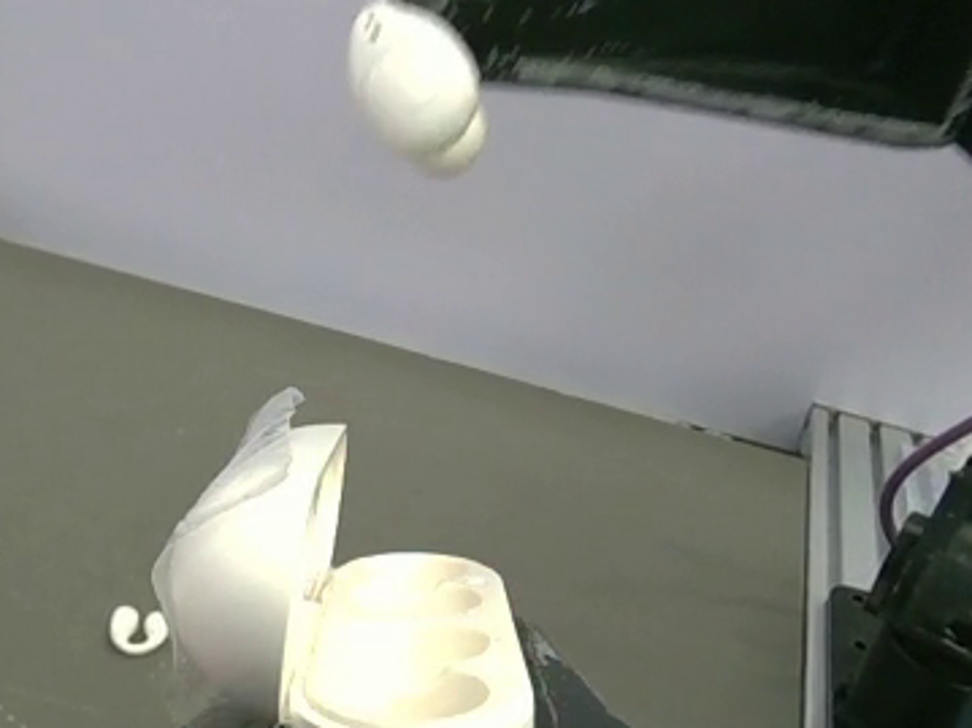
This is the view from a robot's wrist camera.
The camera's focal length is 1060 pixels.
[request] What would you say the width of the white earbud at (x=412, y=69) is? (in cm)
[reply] 1.5cm
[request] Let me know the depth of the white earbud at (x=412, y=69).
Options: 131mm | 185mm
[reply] 131mm
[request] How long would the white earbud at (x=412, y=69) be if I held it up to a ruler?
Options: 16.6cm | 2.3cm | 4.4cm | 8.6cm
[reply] 2.3cm
